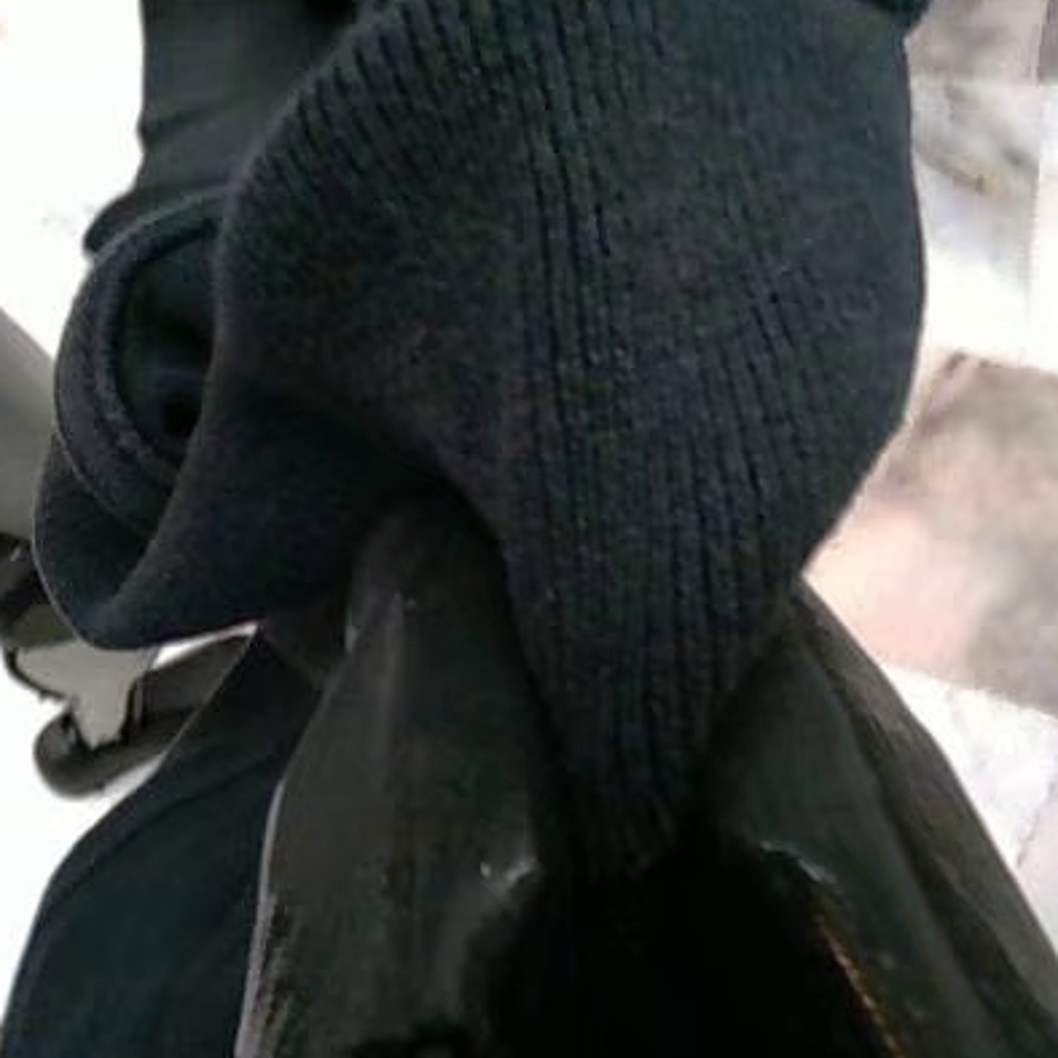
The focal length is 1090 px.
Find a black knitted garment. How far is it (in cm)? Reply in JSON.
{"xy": [573, 245], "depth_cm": 6.0}
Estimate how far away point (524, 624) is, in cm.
6.1
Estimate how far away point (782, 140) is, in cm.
6.1
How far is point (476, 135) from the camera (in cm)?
6.1
